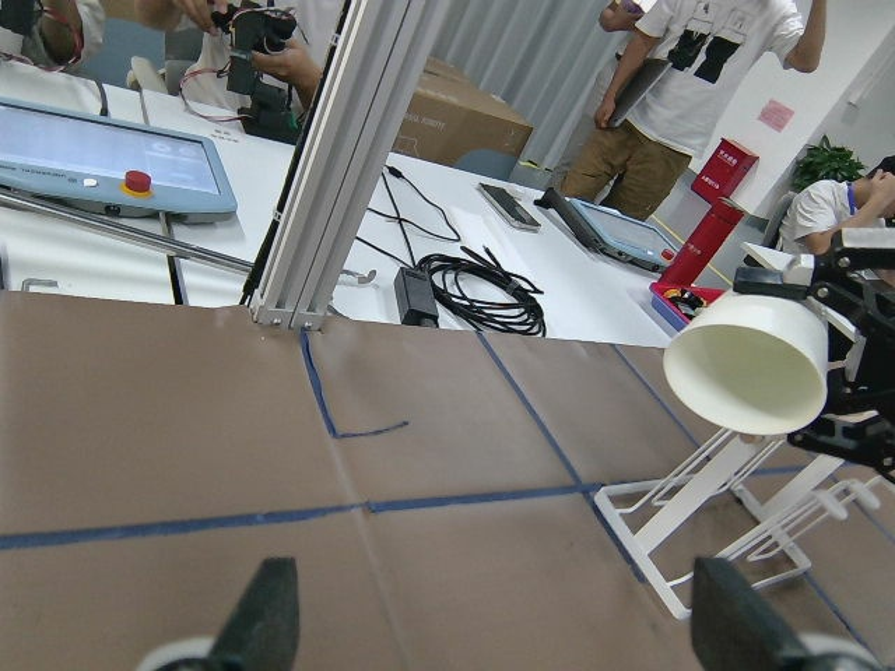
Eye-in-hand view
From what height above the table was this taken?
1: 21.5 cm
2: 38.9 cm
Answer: 2
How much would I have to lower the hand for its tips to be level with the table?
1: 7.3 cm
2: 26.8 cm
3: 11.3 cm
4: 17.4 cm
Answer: 2
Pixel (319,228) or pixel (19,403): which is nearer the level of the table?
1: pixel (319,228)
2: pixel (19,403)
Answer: 2
